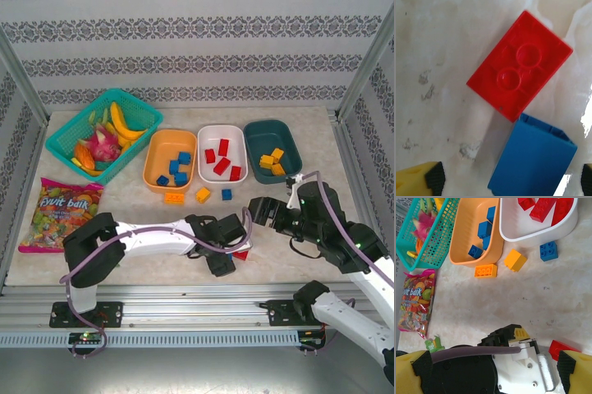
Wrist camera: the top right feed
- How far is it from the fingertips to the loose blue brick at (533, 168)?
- My estimate: 1.2 centimeters.
